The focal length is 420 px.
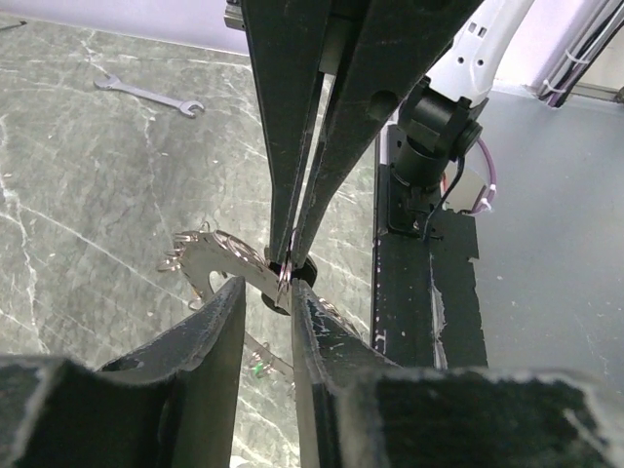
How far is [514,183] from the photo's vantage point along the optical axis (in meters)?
0.606

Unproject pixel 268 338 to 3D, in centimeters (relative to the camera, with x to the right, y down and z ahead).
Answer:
(-4.4, 10.4, 41.7)

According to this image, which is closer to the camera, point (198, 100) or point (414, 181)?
point (414, 181)

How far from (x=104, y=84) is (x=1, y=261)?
314 mm

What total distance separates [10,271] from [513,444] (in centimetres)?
50.4

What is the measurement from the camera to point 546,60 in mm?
729

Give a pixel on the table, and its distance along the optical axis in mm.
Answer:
(68, 194), 481 mm

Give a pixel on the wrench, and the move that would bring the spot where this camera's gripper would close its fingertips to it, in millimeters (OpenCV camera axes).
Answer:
(147,95), offset (-227, -223, 456)

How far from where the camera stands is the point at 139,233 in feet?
1.527

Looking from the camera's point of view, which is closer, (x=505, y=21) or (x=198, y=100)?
(x=505, y=21)

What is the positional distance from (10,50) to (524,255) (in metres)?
0.801

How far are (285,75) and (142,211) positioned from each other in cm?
42.2

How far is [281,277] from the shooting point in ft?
0.556

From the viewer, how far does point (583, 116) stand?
736 mm

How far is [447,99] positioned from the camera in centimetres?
44.8

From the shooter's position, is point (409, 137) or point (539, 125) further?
point (539, 125)

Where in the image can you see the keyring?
(211, 255)

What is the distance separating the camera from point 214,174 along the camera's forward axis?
53.4cm

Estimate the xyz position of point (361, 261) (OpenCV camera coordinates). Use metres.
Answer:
(0.056, 0.032, 0.490)

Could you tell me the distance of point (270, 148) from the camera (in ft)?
0.425
